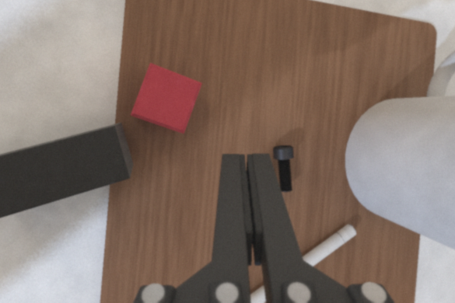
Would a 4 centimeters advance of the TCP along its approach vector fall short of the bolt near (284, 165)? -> Yes.
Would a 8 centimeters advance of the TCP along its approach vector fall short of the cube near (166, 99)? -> No.
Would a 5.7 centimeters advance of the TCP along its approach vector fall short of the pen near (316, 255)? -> No.
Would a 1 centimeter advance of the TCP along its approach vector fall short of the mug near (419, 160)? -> Yes.
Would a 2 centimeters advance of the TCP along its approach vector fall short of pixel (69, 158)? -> No.
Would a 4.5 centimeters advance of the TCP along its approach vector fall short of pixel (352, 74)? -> Yes.
